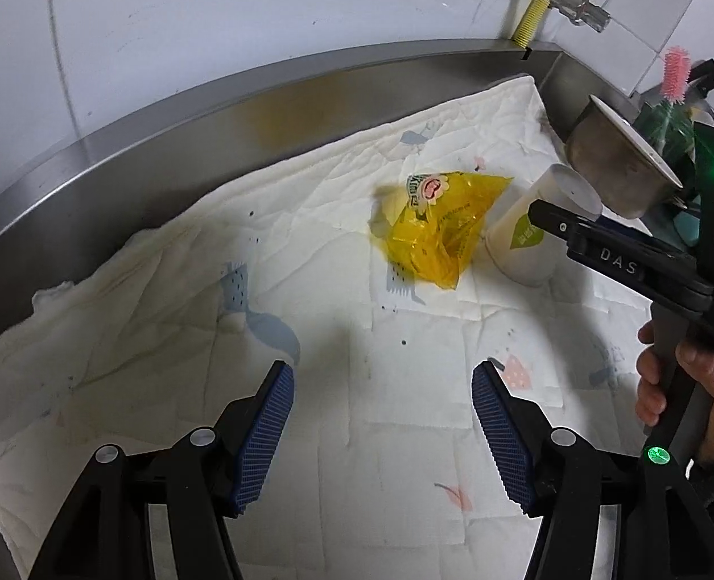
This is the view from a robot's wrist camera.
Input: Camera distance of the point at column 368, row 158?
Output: 25 centimetres
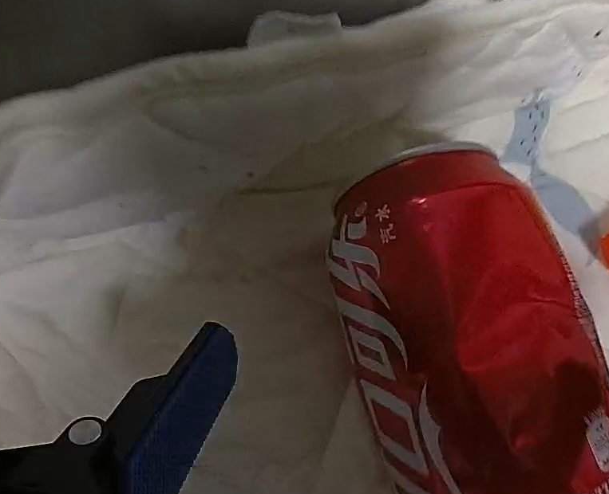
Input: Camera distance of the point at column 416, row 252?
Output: 11 centimetres
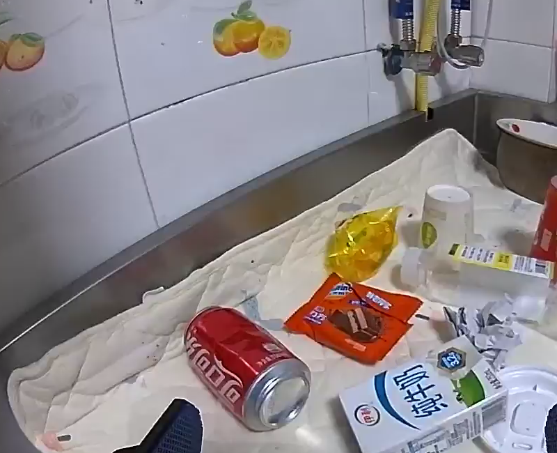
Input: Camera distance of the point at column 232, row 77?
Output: 42 centimetres
